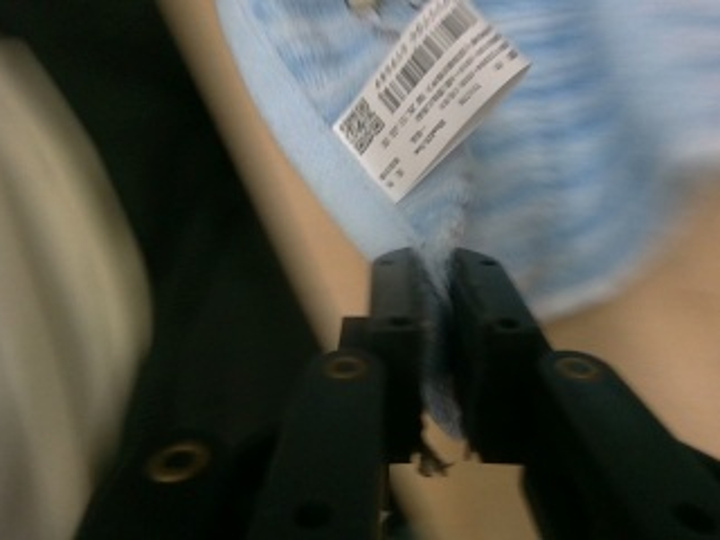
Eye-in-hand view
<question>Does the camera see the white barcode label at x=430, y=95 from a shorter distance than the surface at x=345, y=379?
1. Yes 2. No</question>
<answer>2</answer>
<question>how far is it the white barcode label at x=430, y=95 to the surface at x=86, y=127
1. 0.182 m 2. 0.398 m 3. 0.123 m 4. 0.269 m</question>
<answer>1</answer>
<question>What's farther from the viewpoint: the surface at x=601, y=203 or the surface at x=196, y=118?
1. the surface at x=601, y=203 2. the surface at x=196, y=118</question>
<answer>2</answer>
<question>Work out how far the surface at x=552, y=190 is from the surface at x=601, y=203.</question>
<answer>0.020 m</answer>
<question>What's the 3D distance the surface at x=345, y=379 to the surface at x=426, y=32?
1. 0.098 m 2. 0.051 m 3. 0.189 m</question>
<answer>1</answer>
